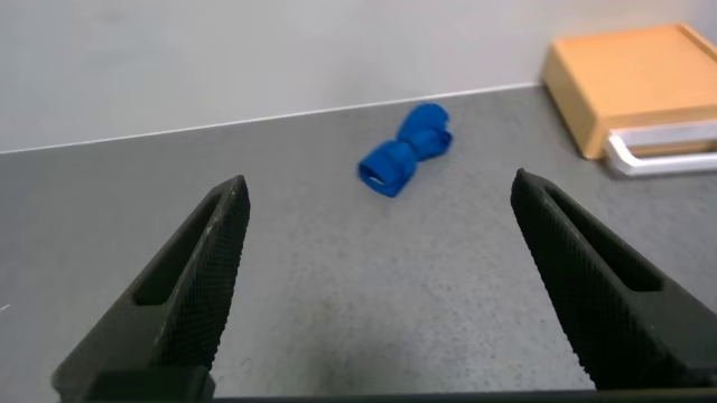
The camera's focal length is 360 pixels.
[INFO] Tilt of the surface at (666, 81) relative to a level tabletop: 1°
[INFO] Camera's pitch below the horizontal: 48°
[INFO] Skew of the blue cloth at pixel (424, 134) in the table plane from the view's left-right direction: 39°
